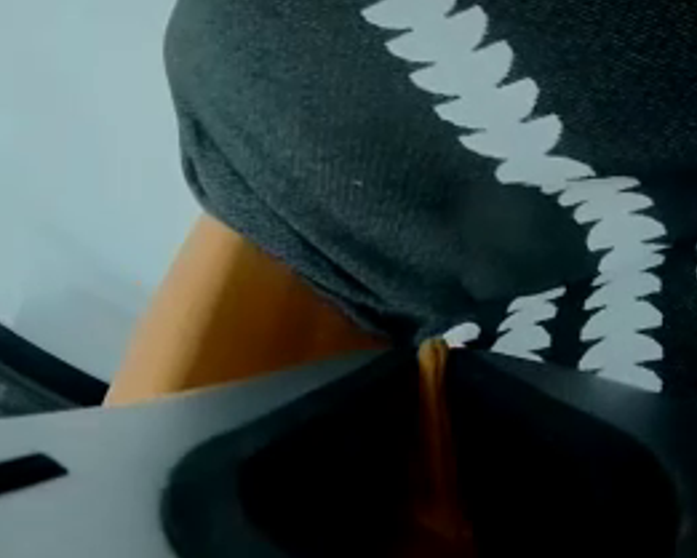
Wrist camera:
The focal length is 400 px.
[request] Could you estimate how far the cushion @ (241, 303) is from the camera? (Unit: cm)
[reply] around 30.0 centimetres
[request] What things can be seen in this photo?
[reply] Dark patterned fabric, an orange-brown surface, a gripper
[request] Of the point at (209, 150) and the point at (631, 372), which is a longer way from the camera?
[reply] the point at (209, 150)
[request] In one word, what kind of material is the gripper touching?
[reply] Fabric
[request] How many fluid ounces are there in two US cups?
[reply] There are 16 US fluid ounces in two US cups.
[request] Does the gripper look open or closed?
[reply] The gripper looks nearly closed, with its tips close together.
